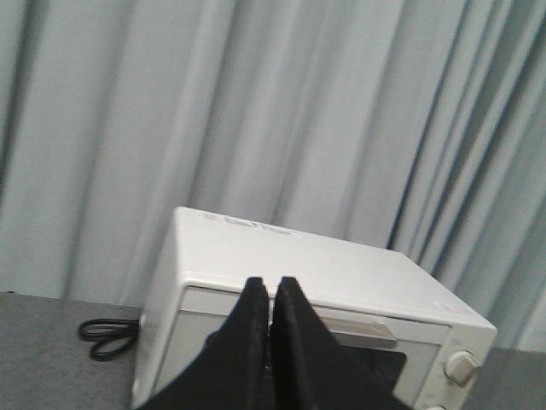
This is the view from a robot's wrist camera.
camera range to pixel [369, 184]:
73.0 centimetres.
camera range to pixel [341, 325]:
40.4 centimetres.
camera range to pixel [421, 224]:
77.2 centimetres.
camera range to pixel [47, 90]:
54.0 centimetres.
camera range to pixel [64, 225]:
59.6 centimetres.
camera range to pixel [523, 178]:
81.1 centimetres.
